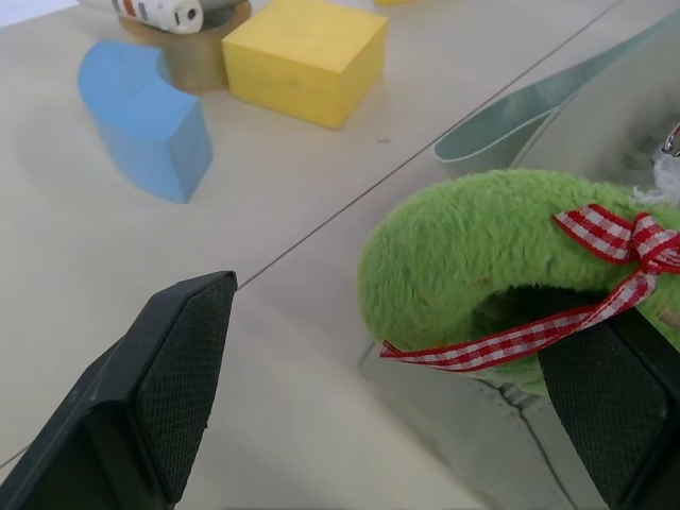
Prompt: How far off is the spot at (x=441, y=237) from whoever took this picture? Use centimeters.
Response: 7.8 centimeters

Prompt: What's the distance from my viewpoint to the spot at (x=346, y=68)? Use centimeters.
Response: 28.7 centimeters

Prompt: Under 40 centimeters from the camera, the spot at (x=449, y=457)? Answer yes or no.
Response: yes

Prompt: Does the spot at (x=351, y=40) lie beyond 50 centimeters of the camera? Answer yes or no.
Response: no

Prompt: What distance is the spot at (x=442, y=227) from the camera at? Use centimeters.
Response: 7.8 centimeters

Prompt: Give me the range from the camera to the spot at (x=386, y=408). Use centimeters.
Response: 19.7 centimeters

